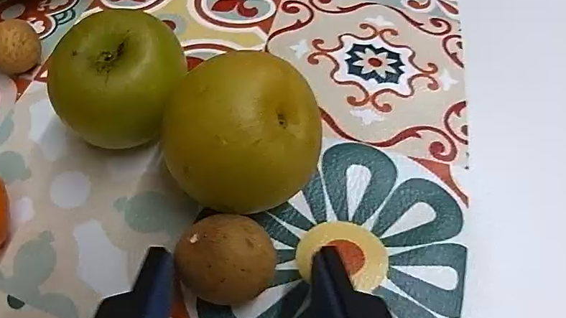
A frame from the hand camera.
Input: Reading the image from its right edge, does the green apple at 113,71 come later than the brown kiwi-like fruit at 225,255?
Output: Yes.
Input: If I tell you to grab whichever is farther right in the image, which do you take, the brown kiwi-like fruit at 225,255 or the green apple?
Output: The brown kiwi-like fruit.
